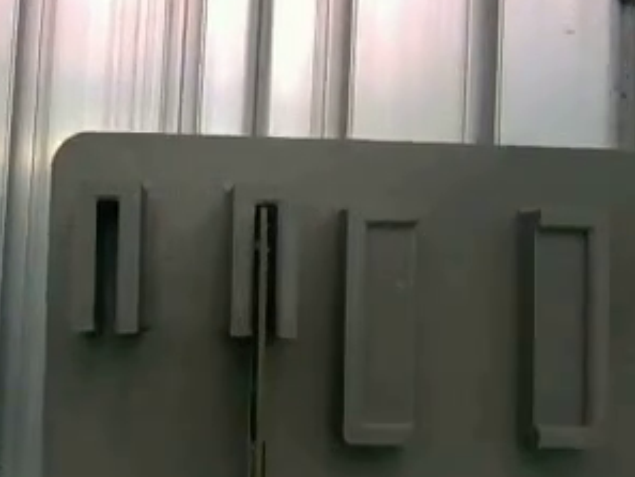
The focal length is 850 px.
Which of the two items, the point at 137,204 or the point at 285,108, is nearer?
the point at 137,204

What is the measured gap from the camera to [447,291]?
22.1 centimetres

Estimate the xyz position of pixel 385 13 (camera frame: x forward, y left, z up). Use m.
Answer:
(0.232, -0.018, 0.060)

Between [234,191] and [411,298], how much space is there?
50 mm

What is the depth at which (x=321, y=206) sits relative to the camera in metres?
0.22

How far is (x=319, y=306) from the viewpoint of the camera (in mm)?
214

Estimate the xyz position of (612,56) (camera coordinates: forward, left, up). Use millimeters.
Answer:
(244, -79, 49)

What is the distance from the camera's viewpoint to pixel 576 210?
0.715 feet

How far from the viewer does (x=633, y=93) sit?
244 millimetres

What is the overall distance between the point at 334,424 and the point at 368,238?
0.05 meters

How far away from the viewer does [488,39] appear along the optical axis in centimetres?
23.7

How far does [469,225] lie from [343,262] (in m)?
0.04

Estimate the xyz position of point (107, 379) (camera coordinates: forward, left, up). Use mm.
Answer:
(206, 52, -35)

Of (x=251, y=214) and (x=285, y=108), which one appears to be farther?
(x=285, y=108)

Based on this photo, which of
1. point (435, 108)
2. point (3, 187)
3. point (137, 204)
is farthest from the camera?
point (435, 108)

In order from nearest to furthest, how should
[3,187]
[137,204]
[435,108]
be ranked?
[137,204]
[3,187]
[435,108]

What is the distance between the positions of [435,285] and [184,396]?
6.9 cm

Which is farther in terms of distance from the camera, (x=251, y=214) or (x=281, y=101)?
(x=281, y=101)

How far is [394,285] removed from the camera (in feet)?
0.69

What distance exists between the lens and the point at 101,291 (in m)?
0.20

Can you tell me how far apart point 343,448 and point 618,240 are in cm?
8.9

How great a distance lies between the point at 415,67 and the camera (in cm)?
23.2

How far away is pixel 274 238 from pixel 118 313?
40 mm
